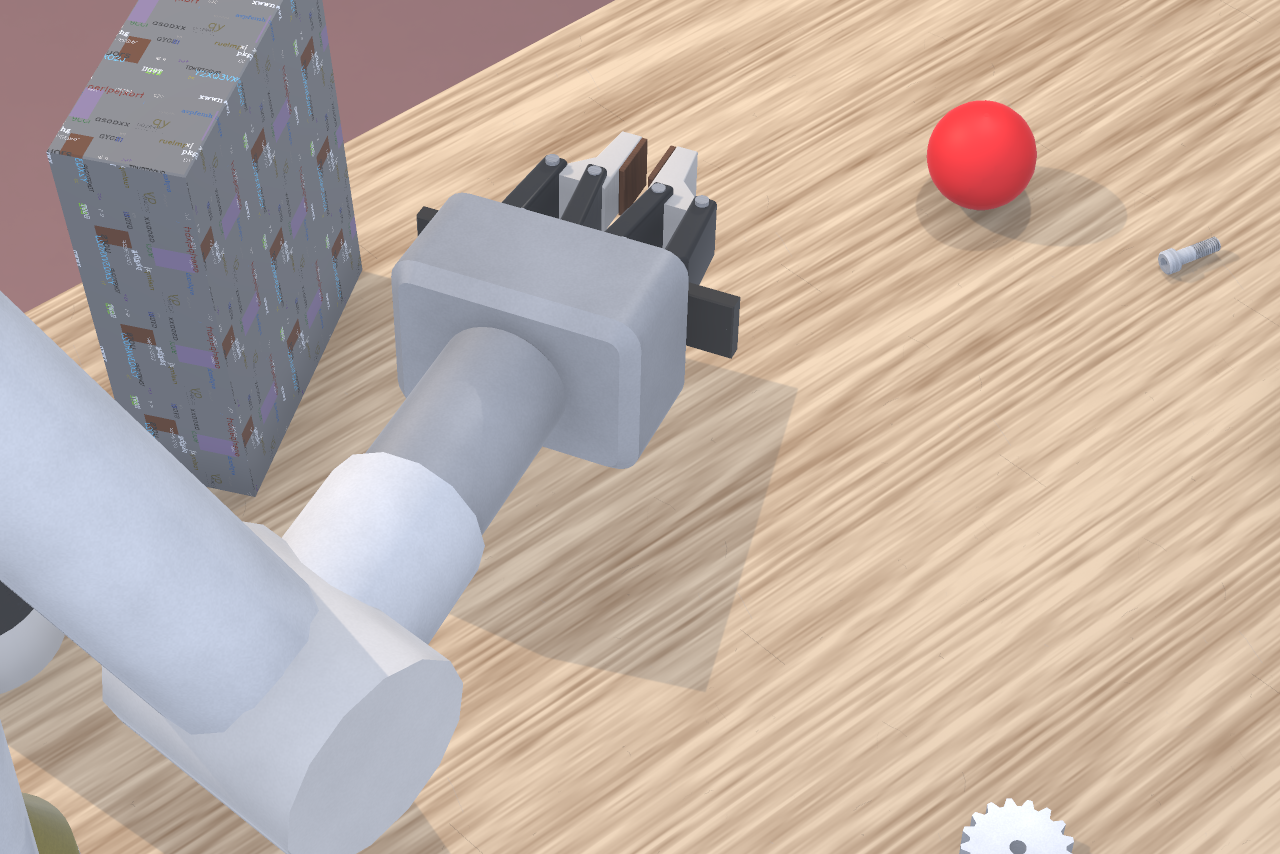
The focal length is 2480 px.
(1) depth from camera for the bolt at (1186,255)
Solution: 50.0 inches.
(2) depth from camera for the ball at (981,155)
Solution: 49.7 inches.
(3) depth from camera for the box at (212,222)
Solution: 41.9 inches.
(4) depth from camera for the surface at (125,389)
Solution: 45.3 inches.
